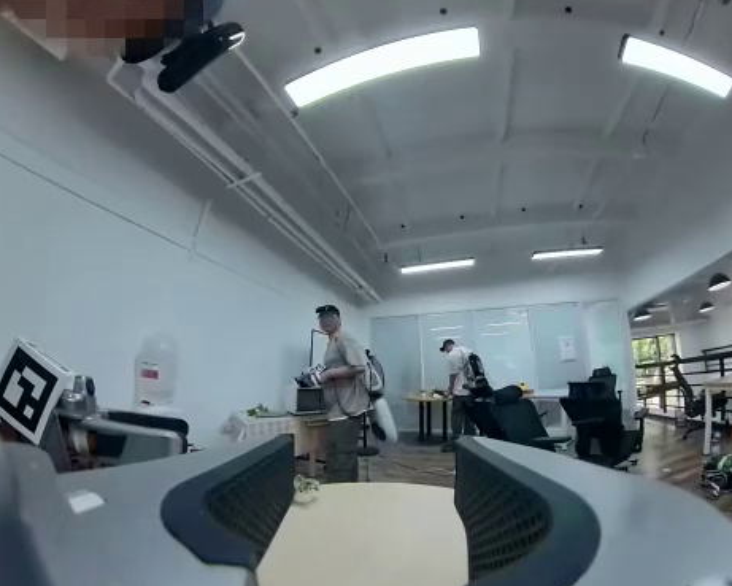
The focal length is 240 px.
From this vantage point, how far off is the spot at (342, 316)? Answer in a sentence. Seen from the camera, the spot at (342, 316) lies at a depth of 4.38 m.
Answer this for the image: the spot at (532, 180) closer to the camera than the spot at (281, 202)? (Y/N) N.
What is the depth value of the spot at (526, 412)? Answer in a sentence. The distance between the lens and the spot at (526, 412) is 1.53 m.
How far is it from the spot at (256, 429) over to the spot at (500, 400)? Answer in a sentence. The real-world distance between the spot at (256, 429) and the spot at (500, 400) is approximately 1.91 m.
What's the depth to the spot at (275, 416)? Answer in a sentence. The z-distance from the camera to the spot at (275, 416) is 1.74 m.
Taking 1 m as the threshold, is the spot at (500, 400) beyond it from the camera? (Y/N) Y.
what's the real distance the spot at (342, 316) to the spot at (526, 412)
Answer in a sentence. The estimated distance from the spot at (526, 412) to the spot at (342, 316) is 3.37 m.
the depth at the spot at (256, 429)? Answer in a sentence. From the lens, the spot at (256, 429) is about 1.51 m away.
